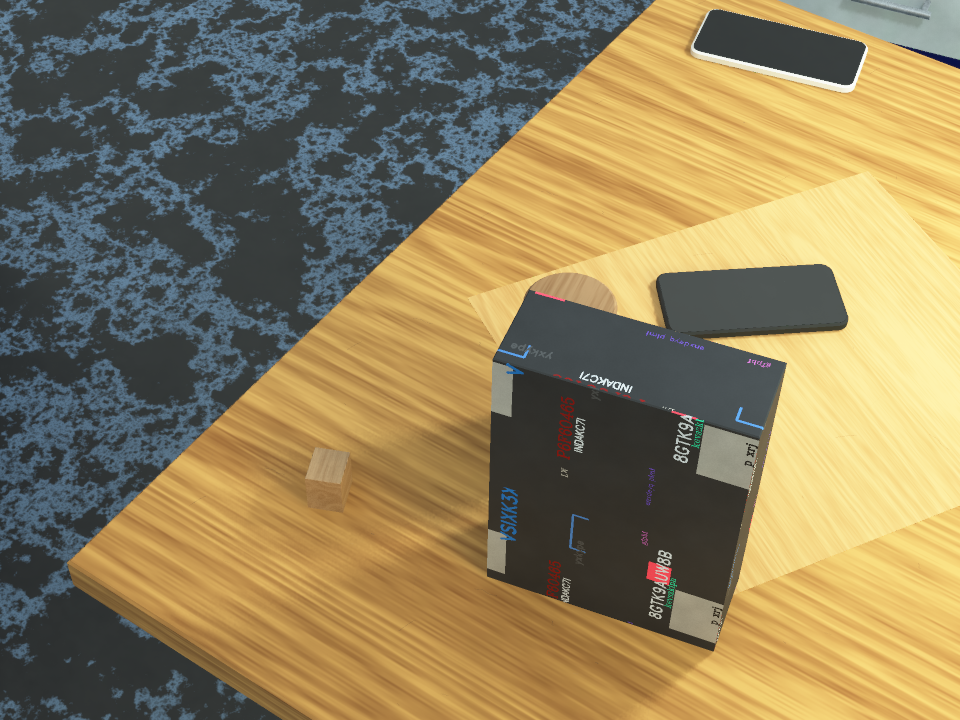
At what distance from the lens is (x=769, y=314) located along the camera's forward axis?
124.8cm

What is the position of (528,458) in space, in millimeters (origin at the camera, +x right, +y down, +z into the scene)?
(29, 60, 983)

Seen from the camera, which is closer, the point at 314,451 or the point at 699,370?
the point at 699,370

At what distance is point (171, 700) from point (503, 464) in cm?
88.1

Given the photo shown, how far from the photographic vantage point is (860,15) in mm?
2244

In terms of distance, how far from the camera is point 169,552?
1.101m

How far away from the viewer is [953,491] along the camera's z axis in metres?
1.144

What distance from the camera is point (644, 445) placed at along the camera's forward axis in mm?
934

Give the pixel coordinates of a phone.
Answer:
[779, 50]

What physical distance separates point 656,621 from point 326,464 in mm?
247

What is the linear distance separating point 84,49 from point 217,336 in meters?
0.667

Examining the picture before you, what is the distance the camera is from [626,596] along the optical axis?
104.5cm

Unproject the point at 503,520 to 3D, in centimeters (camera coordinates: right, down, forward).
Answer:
(1.5, 10.2, 103.7)

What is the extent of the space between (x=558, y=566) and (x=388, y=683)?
0.432ft

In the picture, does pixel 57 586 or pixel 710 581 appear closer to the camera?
pixel 710 581

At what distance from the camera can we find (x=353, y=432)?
1.174m

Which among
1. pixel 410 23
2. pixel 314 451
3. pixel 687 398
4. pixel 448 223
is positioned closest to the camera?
pixel 687 398

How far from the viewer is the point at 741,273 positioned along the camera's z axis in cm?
127.8
